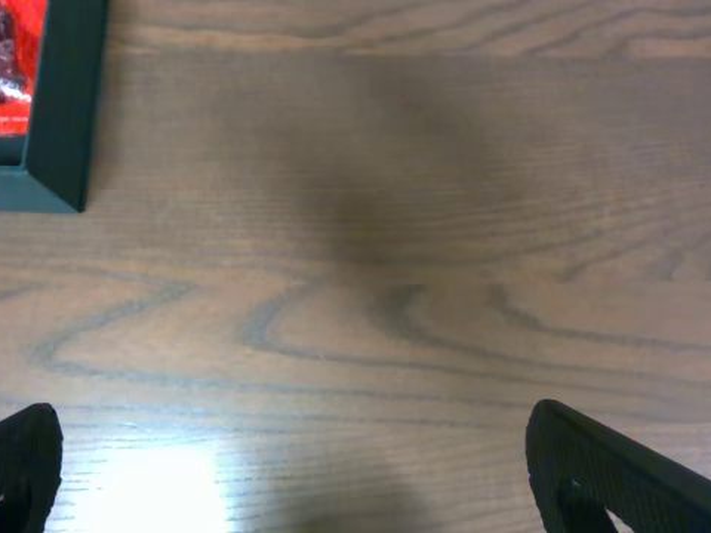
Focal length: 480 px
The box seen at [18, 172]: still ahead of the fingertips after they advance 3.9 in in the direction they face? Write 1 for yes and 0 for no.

1

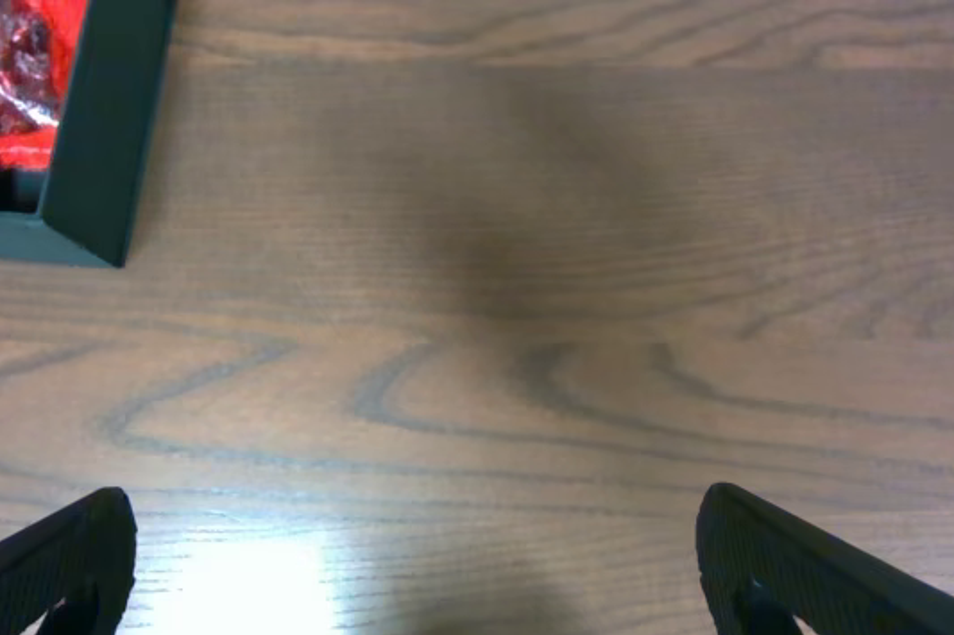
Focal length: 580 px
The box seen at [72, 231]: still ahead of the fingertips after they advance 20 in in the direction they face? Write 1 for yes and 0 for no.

0

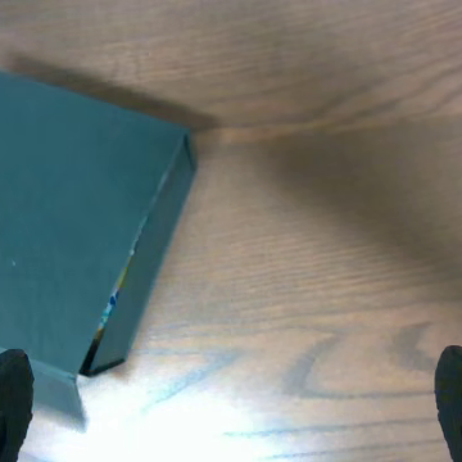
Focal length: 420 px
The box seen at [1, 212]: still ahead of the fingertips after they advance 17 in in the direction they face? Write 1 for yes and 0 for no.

0

